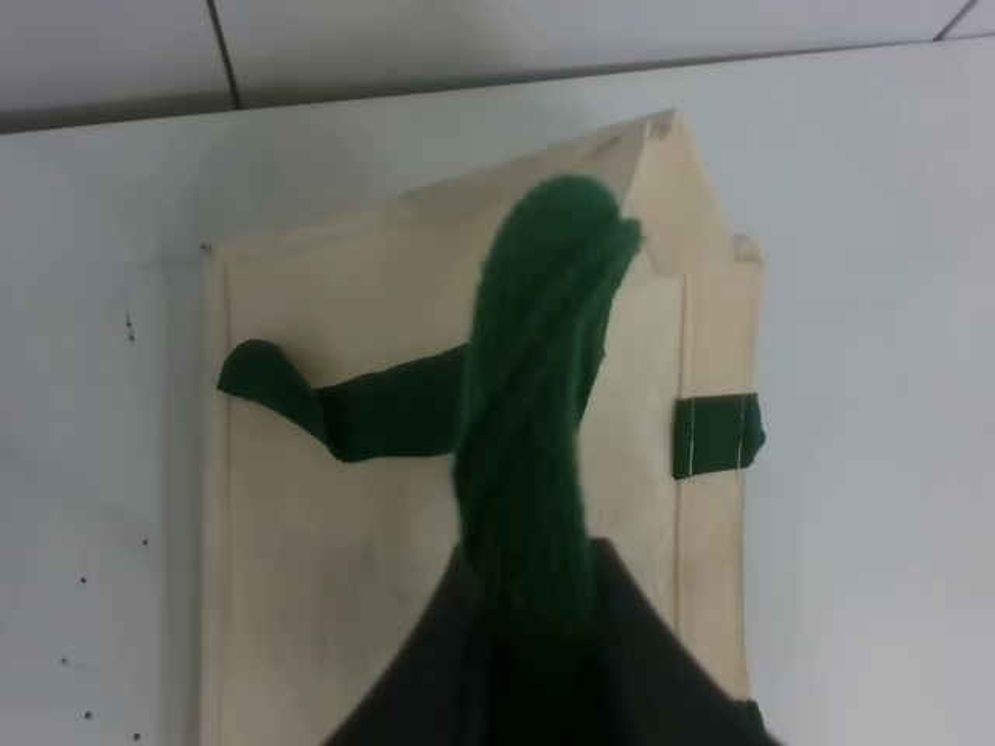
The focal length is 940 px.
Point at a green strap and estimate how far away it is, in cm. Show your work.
Location: (720, 435)
Endpoints: (712, 396), (720, 470)
Size in the image = sqrt((720 - 712)**2 + (470 - 396)**2) = 74 px
Physical size ~ 3.7 cm
Distance from the camera = focal length * physical size / size in the image = 940 * 3.7 / 74 = 47.0 cm
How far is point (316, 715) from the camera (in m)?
0.42
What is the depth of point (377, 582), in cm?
43.1
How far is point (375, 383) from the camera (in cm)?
43.5
